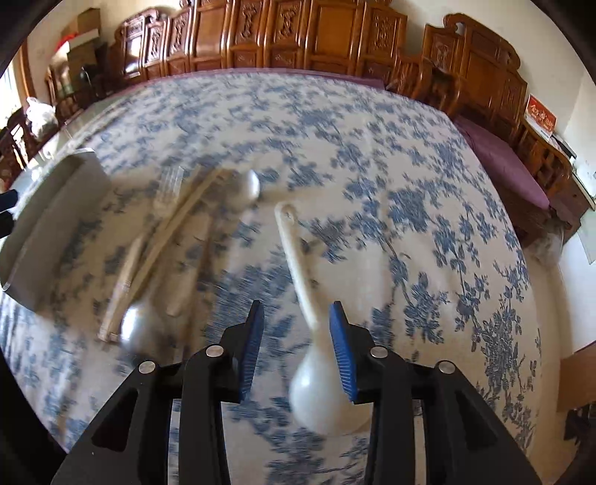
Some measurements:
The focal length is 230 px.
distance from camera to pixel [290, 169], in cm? 23.6 cm
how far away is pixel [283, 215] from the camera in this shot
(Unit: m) 0.195 m
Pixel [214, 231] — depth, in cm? 18.6 cm
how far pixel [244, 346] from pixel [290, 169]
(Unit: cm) 20.1 cm
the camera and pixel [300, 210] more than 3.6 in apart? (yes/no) yes
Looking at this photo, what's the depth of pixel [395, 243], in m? 0.190 m
